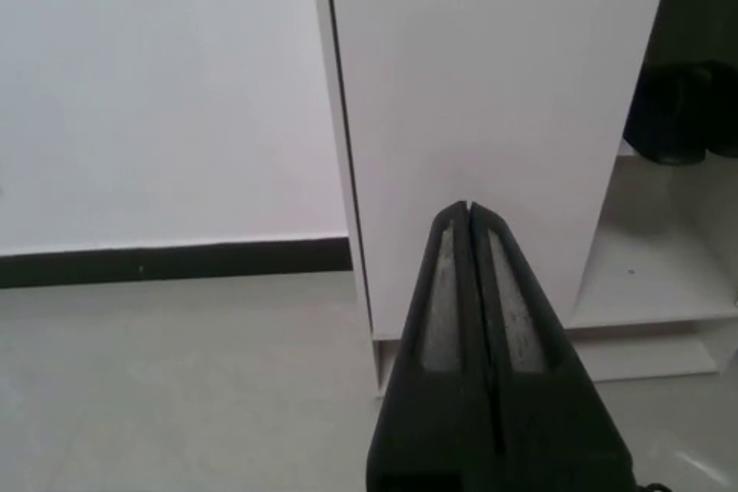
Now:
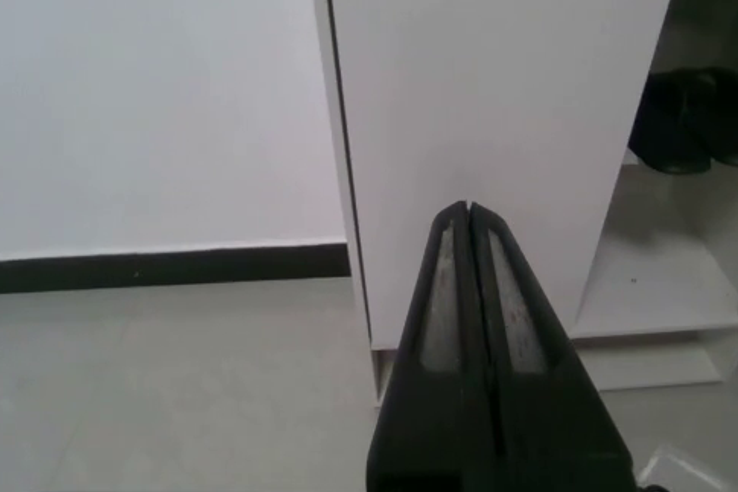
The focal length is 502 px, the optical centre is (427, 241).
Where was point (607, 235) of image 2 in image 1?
[604, 227]
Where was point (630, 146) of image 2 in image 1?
[626, 138]
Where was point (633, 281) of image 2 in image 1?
[631, 272]
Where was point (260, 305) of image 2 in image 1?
[263, 299]
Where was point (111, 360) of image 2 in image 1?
[116, 353]
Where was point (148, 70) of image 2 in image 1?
[151, 66]
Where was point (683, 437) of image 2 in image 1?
[681, 427]
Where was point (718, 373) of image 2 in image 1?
[715, 364]
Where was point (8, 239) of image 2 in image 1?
[13, 235]
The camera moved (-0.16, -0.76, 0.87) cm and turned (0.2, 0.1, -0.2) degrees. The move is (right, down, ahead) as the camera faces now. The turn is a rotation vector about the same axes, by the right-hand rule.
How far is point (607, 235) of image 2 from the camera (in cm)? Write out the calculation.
In image 1: (604, 227)
Lens distortion: small
Corrected for the turn = (604, 227) rotated by (-0.2, -0.1, 0.2) degrees = (603, 229)
Disparity in y = 229 − 235 = -6 px, too small to triangulate
Depth by eye ≈ 73.4 cm
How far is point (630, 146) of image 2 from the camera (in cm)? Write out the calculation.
In image 1: (626, 138)
Lens distortion: small
Corrected for the turn = (626, 138) rotated by (-0.2, -0.1, 0.2) degrees = (625, 141)
Disparity in x = 625 − 630 = -5 px, too small to triangulate
Depth by eye ≈ 53.1 cm
